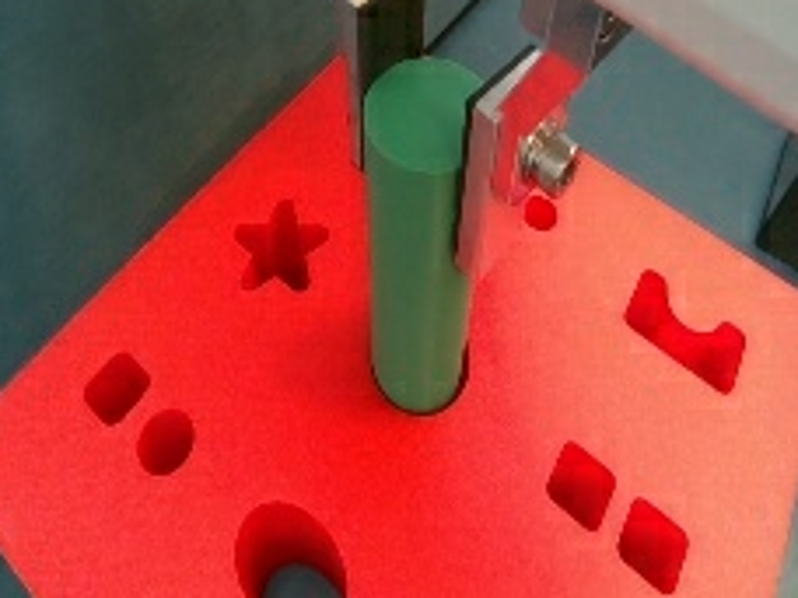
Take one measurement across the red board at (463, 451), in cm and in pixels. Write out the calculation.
Actual size ≈ 25.7 cm
Endpoints: (32, 360), (789, 521)
Apparent size = √((789 - 32)² + (521 - 360)²) = 774 px
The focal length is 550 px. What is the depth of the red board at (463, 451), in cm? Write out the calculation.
Depth = focal length · actual size / apparent size = 550 · 25.7 / 774 = 18.3 cm
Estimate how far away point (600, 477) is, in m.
0.184
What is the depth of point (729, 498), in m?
0.177
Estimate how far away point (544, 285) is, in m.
0.214
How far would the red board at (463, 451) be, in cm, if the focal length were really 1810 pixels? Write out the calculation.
Depth = focal length · actual size / apparent size = 1810 · 25.7 / 774 = 60.1 cm
